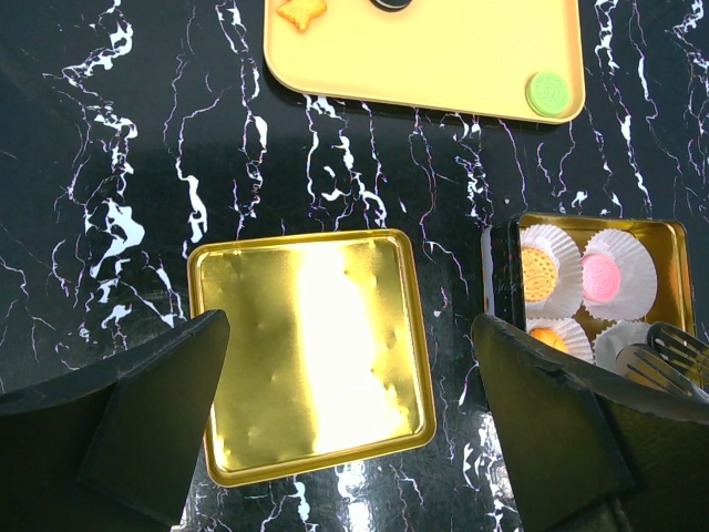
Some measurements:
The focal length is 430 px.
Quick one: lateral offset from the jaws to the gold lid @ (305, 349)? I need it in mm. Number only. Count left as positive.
38

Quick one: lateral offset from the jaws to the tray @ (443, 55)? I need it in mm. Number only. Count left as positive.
-81

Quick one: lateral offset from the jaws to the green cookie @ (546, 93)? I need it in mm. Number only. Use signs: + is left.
-182

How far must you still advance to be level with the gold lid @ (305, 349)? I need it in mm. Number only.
89

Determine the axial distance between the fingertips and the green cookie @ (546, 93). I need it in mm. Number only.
314

